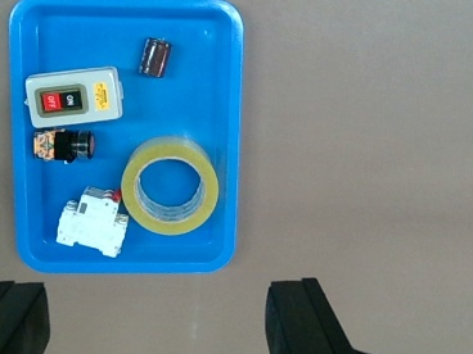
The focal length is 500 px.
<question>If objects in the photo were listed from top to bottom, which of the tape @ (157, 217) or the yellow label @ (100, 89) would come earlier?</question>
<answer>the yellow label</answer>
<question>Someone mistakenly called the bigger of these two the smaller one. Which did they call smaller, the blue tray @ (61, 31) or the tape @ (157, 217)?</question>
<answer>the blue tray</answer>
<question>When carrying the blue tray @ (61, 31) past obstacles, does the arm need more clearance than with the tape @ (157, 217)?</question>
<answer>yes</answer>
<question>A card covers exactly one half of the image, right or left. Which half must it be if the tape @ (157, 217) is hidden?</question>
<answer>left</answer>
